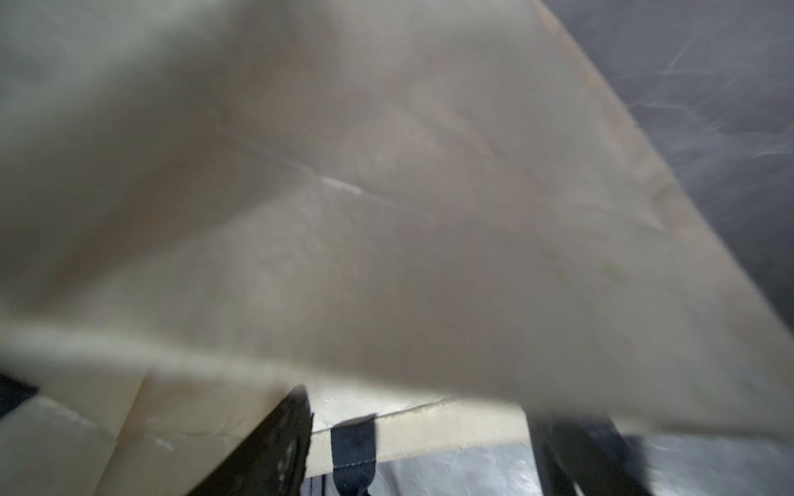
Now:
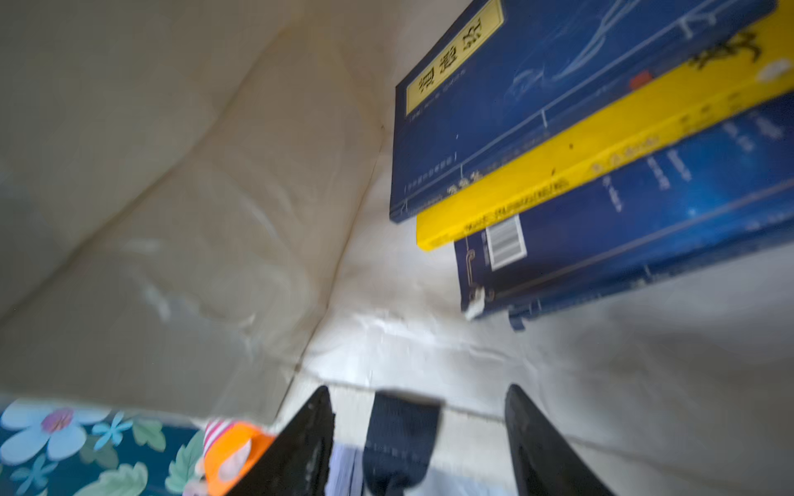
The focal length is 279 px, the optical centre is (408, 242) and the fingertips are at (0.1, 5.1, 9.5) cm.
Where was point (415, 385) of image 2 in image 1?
[356, 412]
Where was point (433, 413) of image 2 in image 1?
[370, 425]
